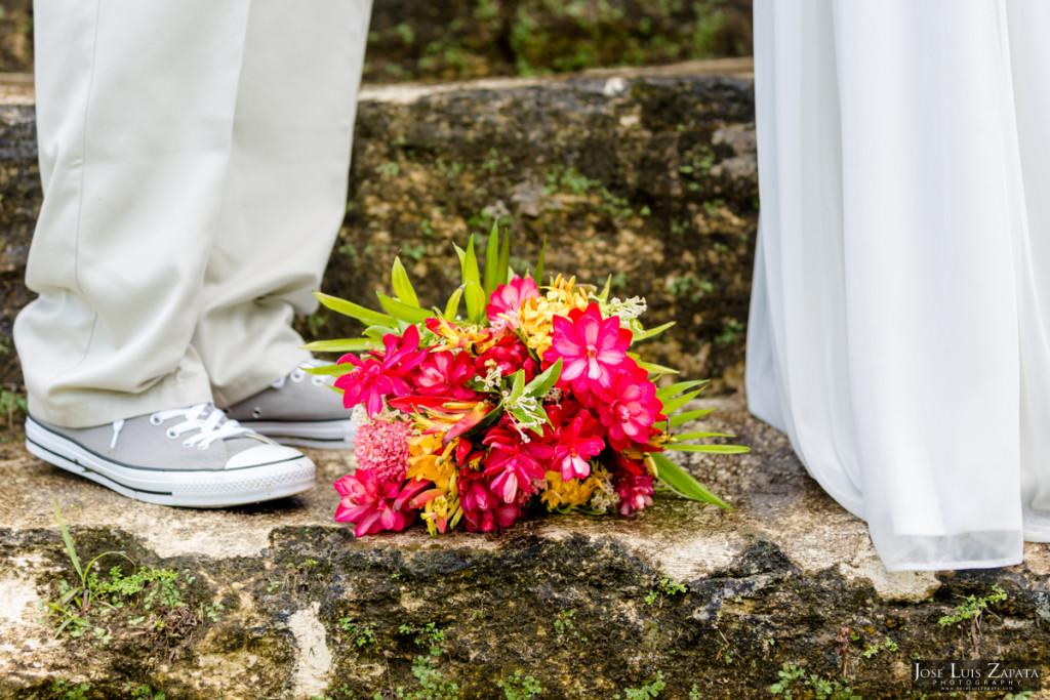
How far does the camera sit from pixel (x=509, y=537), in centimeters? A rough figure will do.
about 105 cm
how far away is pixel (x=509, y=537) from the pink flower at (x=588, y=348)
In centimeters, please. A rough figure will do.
about 20 cm
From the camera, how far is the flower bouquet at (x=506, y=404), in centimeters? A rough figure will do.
about 99 cm
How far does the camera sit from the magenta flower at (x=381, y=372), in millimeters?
about 1013 mm
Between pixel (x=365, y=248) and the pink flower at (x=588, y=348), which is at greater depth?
pixel (x=365, y=248)
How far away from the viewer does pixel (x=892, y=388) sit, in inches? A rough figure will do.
about 40 in
